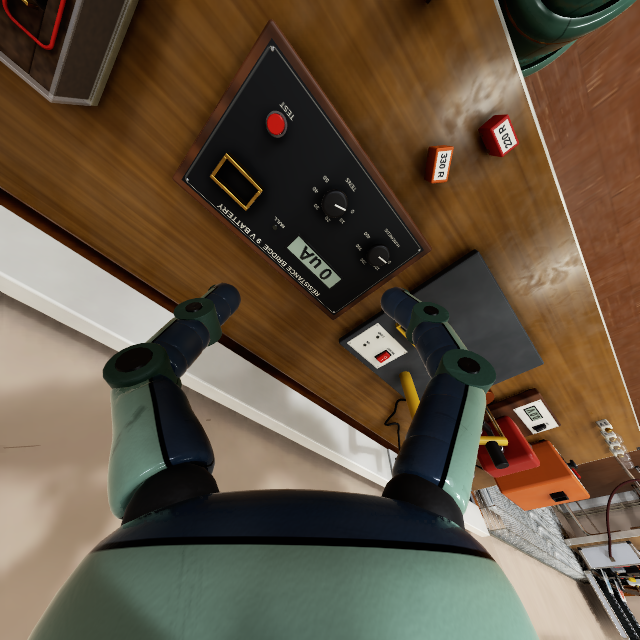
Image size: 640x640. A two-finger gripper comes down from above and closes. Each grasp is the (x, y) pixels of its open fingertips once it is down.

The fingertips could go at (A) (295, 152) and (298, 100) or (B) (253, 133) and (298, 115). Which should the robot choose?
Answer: B

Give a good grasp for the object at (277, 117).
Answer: [[274, 99], [277, 147]]

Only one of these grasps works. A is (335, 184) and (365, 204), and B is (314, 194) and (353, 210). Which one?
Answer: B

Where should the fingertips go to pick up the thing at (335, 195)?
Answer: [[313, 204], [356, 196]]

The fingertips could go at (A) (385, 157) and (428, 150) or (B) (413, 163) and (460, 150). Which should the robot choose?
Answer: B

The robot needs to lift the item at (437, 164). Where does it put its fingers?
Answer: [[418, 164], [452, 162]]

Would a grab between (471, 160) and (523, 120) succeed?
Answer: Yes

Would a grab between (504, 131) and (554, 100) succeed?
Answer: No

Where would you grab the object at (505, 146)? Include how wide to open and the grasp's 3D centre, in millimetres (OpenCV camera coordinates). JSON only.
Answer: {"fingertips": [[477, 150], [512, 120]], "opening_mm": 45, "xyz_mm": [226, -238, 327]}

